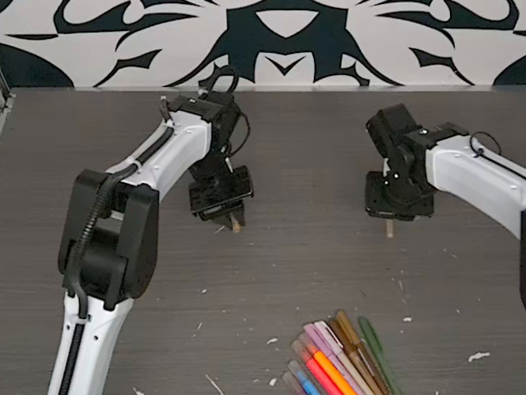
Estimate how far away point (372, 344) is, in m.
0.891
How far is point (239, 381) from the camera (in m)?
0.863
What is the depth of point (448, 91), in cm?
124.7
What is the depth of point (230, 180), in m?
0.926
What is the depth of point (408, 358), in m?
0.885
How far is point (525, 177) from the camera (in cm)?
61.5
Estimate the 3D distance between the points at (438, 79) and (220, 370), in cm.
74.9
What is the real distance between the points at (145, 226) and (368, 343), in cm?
44.1
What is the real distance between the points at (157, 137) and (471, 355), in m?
0.560
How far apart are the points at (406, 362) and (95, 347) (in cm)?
46.8
